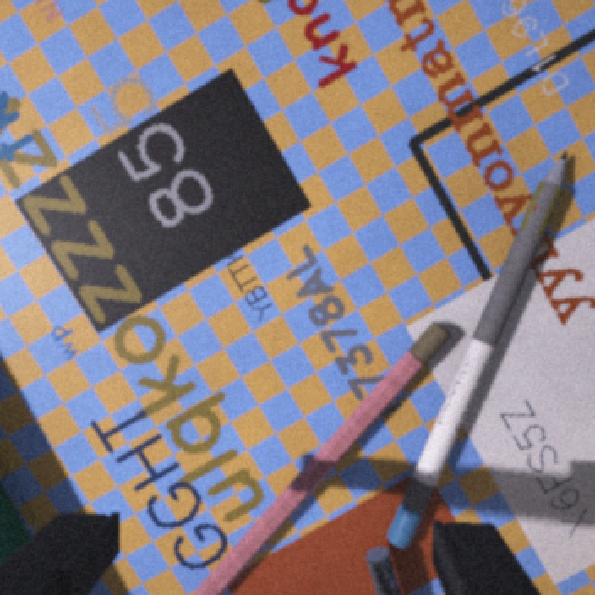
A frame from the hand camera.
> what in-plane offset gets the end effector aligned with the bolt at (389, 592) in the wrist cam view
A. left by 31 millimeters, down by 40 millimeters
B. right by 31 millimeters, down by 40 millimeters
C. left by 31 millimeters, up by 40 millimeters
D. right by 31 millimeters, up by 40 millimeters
B.
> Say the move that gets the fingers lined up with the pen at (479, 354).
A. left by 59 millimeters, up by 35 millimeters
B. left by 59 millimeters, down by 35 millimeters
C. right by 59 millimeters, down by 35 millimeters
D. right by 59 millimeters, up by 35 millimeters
D.
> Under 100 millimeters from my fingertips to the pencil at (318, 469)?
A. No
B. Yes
B.
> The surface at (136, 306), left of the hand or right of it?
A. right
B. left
B.
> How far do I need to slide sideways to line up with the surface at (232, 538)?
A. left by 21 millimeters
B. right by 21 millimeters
A.
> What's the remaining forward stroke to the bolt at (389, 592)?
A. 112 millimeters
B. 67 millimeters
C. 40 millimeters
C.
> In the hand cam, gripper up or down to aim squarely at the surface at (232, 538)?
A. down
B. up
A.
